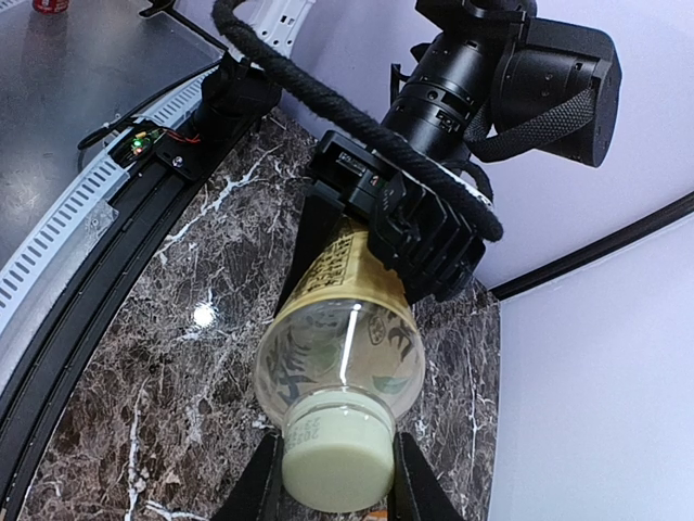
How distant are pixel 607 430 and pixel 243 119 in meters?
0.831

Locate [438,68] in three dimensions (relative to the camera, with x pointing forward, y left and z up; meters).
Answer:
(0.185, -0.057, 0.108)

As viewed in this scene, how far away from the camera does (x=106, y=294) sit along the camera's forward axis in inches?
13.13

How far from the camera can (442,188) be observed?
0.302 ft

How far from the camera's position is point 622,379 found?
1.754 ft

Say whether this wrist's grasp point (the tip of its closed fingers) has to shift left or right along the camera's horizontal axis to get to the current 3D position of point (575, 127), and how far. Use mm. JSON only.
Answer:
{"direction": "right", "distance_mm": 105}

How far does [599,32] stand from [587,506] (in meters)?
0.695

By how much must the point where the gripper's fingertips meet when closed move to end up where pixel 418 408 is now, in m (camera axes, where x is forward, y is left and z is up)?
(0.456, -0.129, -0.181)

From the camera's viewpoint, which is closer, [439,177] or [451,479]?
[439,177]

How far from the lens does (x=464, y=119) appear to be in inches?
7.16

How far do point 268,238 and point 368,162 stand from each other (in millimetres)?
343

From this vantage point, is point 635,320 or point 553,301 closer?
point 635,320

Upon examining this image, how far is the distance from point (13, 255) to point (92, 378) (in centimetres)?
14.9

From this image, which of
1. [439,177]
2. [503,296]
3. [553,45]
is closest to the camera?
[439,177]

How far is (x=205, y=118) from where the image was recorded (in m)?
0.442

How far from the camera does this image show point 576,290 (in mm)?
736

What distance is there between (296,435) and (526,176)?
2.354ft

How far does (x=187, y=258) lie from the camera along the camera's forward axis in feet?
1.341

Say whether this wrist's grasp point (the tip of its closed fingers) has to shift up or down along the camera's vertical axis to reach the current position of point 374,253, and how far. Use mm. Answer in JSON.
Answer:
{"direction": "up", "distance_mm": 54}

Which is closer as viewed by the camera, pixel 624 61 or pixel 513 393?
pixel 624 61

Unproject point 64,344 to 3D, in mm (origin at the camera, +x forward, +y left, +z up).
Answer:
(285, 261, -80)

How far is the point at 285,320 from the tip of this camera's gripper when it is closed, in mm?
46

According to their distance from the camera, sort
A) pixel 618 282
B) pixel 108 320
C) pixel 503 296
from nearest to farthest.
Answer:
pixel 108 320 < pixel 618 282 < pixel 503 296

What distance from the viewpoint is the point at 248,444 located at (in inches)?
14.43

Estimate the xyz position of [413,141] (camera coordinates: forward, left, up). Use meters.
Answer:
(0.181, -0.039, 0.061)

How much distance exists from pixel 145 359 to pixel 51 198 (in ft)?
0.677

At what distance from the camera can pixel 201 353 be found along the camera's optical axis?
37.7 cm
